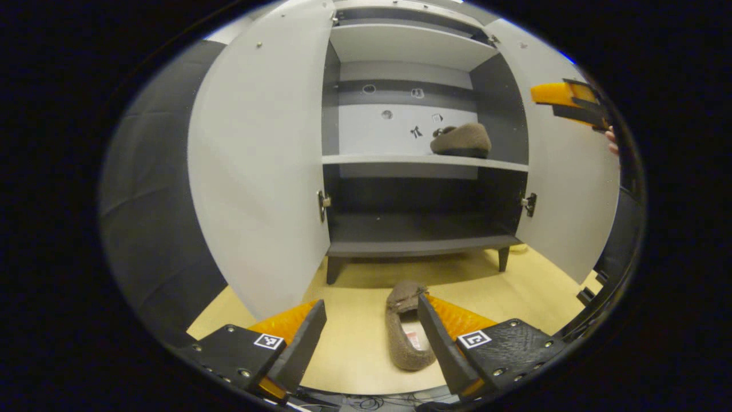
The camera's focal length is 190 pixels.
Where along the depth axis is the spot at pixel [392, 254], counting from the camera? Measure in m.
The camera is 0.364 metres from the spot at pixel [392, 254].
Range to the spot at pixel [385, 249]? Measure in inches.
The camera is 14.6 inches from the spot at pixel [385, 249].
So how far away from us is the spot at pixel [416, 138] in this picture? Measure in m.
Roughly 0.559 metres from the viewpoint.
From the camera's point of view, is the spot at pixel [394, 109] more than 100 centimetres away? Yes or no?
No.
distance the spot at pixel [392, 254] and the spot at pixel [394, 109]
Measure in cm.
It's about 52.2 centimetres.
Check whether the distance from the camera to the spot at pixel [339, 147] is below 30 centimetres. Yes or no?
No.
